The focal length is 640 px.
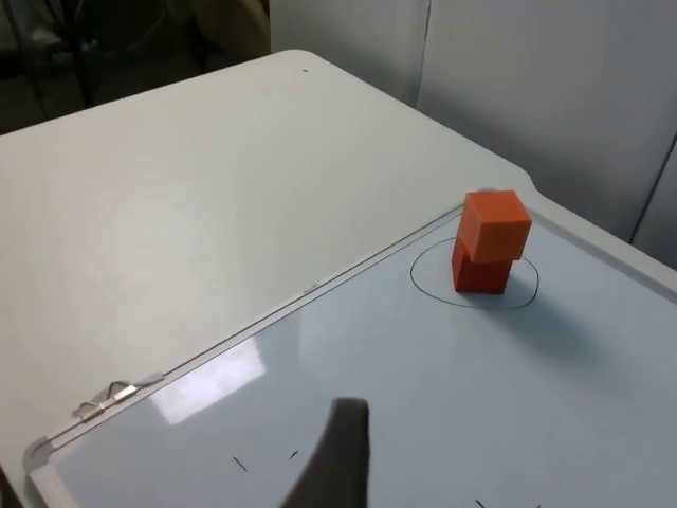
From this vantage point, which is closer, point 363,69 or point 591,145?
point 591,145

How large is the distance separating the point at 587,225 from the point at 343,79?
0.47m

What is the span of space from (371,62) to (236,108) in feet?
0.88

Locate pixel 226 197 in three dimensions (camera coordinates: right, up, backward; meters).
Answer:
(-0.135, 0.092, -0.784)

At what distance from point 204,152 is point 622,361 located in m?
0.56

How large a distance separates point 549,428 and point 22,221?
1.941 ft

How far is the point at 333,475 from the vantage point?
8.8 cm

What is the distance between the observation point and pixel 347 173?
842 mm

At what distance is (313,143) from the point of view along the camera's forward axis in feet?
2.92

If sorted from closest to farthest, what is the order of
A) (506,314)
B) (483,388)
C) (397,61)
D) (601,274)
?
(483,388) → (506,314) → (601,274) → (397,61)

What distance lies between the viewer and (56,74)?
8.936 ft

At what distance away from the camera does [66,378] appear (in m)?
0.57

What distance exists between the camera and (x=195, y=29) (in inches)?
87.49

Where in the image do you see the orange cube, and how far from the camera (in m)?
[495, 224], 0.597 m

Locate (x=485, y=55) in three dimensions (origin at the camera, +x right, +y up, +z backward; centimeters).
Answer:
(20.3, 29.9, -89.5)

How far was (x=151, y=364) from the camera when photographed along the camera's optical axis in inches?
23.08

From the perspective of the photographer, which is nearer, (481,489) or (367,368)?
(481,489)

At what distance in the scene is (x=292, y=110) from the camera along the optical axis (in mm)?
957
